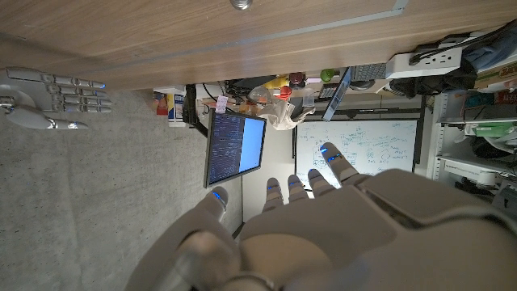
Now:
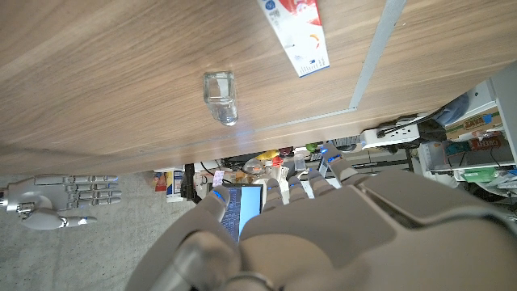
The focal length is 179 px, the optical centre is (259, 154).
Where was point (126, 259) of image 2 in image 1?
[134, 174]
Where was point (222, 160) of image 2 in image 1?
[226, 84]
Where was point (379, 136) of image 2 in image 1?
[411, 62]
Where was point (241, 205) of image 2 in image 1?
[244, 136]
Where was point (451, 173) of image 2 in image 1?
[462, 126]
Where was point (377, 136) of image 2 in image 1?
[409, 62]
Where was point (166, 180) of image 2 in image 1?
[166, 104]
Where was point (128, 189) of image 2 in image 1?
[129, 109]
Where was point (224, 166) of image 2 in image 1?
[229, 92]
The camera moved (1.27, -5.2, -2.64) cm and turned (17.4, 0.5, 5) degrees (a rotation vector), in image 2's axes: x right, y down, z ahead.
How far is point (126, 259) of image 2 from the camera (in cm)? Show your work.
Same point in image 1: (134, 174)
Lens distortion: small, but non-square pixels can throw off triangulation
Estimated depth ≈ 108.9 cm
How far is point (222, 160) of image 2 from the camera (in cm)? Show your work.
Same point in image 1: (226, 84)
Lens distortion: small, but non-square pixels can throw off triangulation
Estimated depth ≈ 96.5 cm
